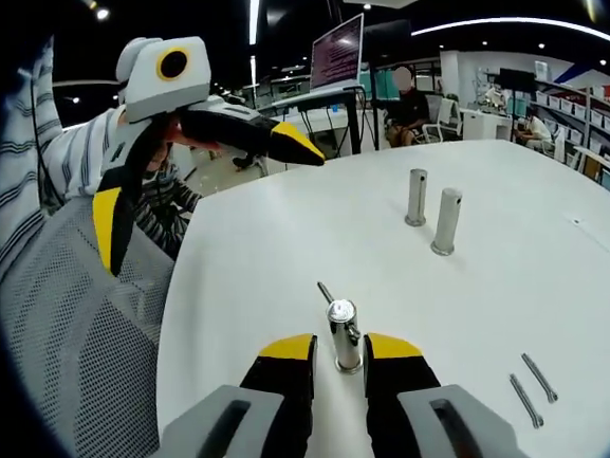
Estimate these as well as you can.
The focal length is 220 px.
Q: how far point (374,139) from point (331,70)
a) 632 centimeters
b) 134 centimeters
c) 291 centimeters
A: b
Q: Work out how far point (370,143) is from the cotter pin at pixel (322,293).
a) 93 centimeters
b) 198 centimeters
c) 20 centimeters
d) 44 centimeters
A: b
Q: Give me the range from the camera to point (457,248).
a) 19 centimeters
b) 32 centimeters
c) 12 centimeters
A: a
